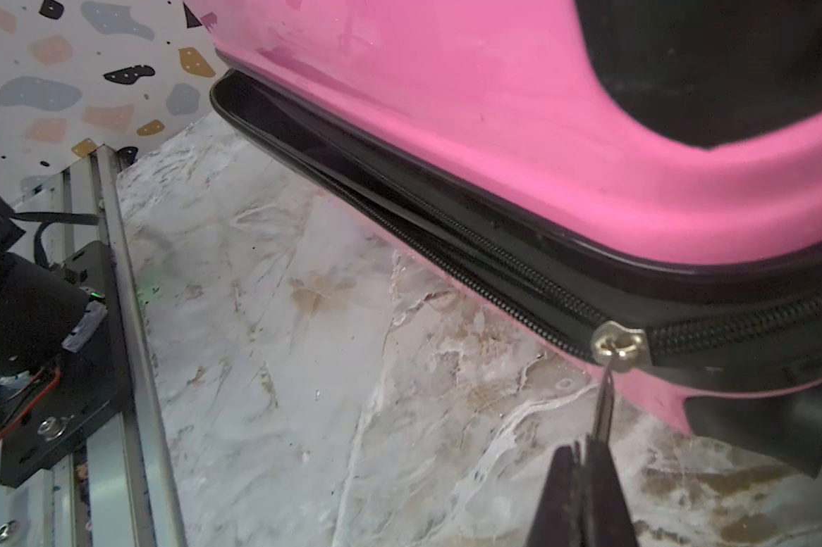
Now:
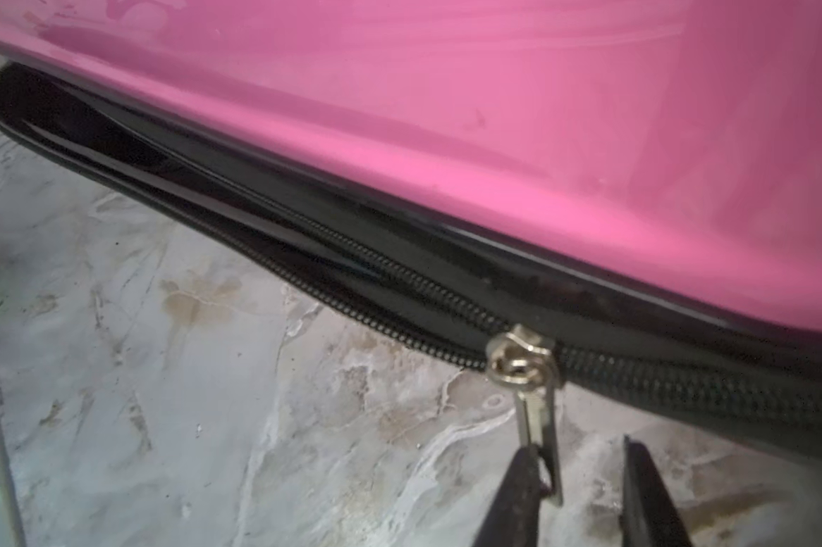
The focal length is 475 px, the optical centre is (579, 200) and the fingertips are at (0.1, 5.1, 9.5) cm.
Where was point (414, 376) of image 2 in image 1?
[499, 361]
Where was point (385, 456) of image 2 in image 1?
[472, 422]
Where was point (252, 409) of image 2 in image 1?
[363, 380]
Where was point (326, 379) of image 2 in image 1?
[424, 359]
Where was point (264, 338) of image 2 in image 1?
[373, 326]
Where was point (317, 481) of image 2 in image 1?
[416, 439]
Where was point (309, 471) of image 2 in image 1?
[409, 430]
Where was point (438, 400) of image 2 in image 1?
[518, 380]
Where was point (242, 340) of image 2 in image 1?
[356, 326]
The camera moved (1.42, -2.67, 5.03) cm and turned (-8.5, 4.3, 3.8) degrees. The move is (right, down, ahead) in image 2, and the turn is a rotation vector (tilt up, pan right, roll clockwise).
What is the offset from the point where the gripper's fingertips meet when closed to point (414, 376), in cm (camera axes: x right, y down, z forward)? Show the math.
Match in image 1: (499, 361)
Lens distortion: small
With the camera's turn undone = (499, 361) rotated by (8.5, -4.3, -3.8) degrees = (474, 293)
Disparity in y = 293 - 376 = -83 px
Pixels from centre = 293 - 200 = 93 px
Depth = (focal length * move down - pixels from centre * move ahead) / disparity = (475 * (-2.67) - 93 * 5.03) / (-83) = (-1268.25 - 467.79) / (-83) = -1736.04 / (-83) = 20.9 cm
Right of the camera: about -7.3 cm
Down from the camera: about 7.3 cm
Offset = (right, down, depth) - fingertips = (-7.3, 7.3, 20.9) - (0.1, 5.1, 9.5) = (-7.4, 2.2, 11.4) cm
Would closing now pinch that exact spot? no
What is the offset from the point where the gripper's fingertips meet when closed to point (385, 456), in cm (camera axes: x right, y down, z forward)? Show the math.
Match in image 1: (472, 422)
Lens distortion: small
With the camera's turn undone = (472, 422) rotated by (8.5, -4.3, -3.8) degrees = (453, 352)
Disparity in y = 352 - 456 = -104 px
Pixels from centre = 352 - 200 = 152 px
Depth = (focal length * move down - pixels from centre * move ahead) / disparity = (475 * (-2.67) - 152 * 5.03) / (-104) = (-1268.25 - 764.56) / (-104) = -2032.81 / (-104) = 19.5 cm
Right of the camera: about -8.0 cm
Down from the camera: about 9.8 cm
Offset = (right, down, depth) - fingertips = (-8.0, 9.8, 19.5) - (0.1, 5.1, 9.5) = (-8.1, 4.7, 10.0) cm
Would closing now pinch that exact spot? no
